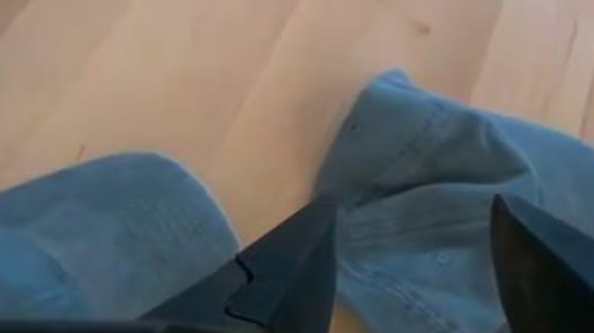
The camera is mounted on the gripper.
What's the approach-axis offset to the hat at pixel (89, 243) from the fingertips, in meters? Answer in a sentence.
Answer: Along where the gripper points, the separation between its tips and the hat at pixel (89, 243) is 0.115 meters.
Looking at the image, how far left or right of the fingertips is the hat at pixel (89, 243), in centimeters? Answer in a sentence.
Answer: Measured sideways from the fingers, the position of the hat at pixel (89, 243) is 13.4 centimeters left.
